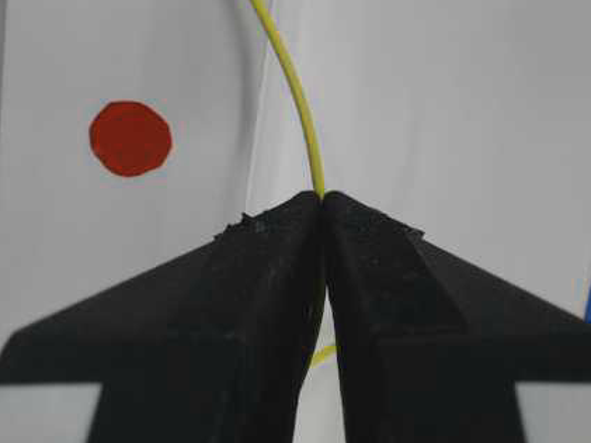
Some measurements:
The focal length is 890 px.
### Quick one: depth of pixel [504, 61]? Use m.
About 0.203 m

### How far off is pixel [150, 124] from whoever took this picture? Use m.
About 0.186 m

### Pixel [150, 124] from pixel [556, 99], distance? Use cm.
About 9.3 cm

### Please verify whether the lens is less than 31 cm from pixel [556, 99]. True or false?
True

